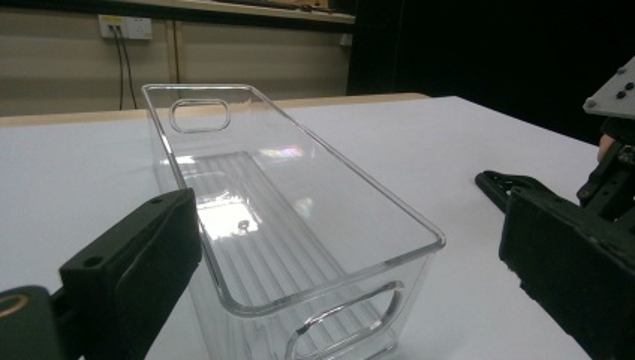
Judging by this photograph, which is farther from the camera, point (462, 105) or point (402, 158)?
point (462, 105)

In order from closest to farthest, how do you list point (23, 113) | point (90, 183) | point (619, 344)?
point (619, 344) → point (90, 183) → point (23, 113)

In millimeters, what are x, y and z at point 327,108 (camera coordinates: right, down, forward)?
(18, -116, 536)

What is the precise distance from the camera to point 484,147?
1.533ft

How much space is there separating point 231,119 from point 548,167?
418 millimetres

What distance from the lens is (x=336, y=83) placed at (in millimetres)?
2001

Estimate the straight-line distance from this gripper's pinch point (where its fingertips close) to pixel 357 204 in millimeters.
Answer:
86

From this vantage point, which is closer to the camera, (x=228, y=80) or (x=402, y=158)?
(x=402, y=158)

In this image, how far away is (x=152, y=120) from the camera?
233 mm

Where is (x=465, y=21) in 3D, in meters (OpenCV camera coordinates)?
(0.567, -0.601, 1.230)

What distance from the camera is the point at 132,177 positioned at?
0.952ft

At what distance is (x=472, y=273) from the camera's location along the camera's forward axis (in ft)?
0.77

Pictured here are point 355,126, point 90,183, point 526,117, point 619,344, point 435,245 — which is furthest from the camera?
point 526,117

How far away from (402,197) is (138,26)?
1382mm

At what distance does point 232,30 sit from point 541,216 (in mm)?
1653

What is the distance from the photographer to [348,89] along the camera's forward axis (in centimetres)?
156.7

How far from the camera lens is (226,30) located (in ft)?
4.89

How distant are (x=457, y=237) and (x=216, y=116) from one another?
0.25 meters

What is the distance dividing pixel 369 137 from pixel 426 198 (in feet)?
0.50

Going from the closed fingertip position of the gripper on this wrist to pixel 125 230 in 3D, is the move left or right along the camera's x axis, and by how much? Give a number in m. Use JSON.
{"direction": "left", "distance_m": 0.051}

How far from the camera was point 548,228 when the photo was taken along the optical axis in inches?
2.87

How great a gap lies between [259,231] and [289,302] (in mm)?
150

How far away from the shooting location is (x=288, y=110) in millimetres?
506

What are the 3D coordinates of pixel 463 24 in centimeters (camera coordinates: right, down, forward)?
(56.4, -59.2, 123.6)

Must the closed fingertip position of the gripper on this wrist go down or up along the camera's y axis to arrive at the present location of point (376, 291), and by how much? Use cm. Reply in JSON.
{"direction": "down", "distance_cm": 3.8}

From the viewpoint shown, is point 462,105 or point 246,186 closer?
point 246,186

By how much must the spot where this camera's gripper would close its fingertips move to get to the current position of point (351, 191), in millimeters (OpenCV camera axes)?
(10, 1, 87)
